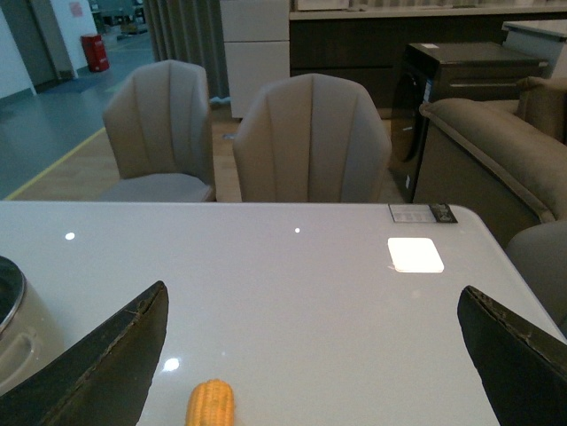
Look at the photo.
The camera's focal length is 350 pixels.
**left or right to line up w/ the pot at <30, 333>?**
left

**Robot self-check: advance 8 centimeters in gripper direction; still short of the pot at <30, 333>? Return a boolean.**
true

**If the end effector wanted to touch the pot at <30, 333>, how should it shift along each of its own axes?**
left: 28.8 centimeters, then down: 23.4 centimeters, then forward: 19.2 centimeters

